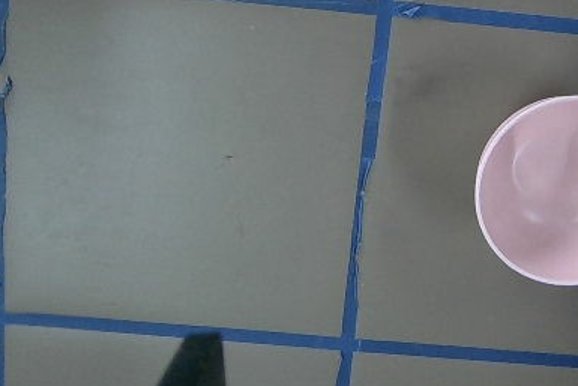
Q1. Left or right: which way must the jaws travel to line up with the bowl at [575, 170]?
[A] left [B] right
A1. [B] right

Q2. How far must the end effector move forward until its tips are level with the bowl at [575, 170]?
[A] 18.0 cm [B] 54.3 cm [C] 31.3 cm [D] 94.2 cm
A2. [C] 31.3 cm

